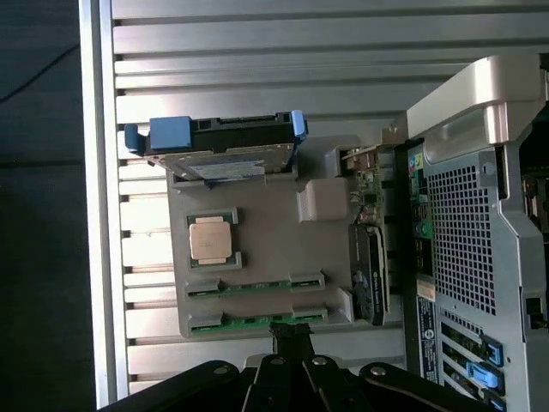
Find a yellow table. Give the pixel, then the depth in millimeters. There isn't a yellow table in this view.
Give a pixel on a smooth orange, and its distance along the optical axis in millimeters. I'd need a view that shows the smooth orange, and this one doesn't.
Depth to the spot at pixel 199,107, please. roughly 382 millimeters
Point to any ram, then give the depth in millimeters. 257,320, 357 millimeters
